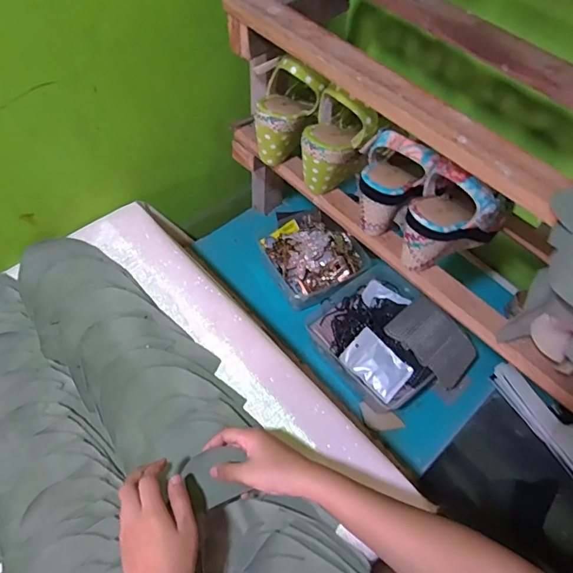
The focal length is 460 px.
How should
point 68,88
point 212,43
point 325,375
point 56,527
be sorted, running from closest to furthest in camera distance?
point 56,527
point 68,88
point 212,43
point 325,375

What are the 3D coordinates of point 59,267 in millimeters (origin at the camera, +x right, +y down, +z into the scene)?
(-337, -28, 683)

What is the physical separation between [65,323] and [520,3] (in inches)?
30.31

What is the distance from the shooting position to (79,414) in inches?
22.33

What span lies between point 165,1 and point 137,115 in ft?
0.523

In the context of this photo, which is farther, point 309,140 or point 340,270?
point 340,270

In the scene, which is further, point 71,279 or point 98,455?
point 71,279

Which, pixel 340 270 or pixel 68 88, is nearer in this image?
pixel 68 88

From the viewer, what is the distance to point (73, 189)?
679 millimetres

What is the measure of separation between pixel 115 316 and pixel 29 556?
0.951 ft

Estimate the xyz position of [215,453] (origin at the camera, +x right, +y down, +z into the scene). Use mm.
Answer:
(-78, 184, 508)

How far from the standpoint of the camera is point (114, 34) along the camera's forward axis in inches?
22.30

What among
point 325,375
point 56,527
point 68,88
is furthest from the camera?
point 325,375

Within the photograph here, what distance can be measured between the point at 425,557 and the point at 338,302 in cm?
45.8

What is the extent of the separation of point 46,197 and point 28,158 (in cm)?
6.9

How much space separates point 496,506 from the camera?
0.692m

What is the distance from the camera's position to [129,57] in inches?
23.64

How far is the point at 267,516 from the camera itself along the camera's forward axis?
0.523m

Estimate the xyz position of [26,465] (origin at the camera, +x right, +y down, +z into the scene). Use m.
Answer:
(-0.298, 0.205, 0.529)

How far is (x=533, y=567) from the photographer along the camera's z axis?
34.6cm

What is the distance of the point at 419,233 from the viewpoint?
51.4 cm

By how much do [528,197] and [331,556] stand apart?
421 mm

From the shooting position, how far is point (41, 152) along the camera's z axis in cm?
60.0
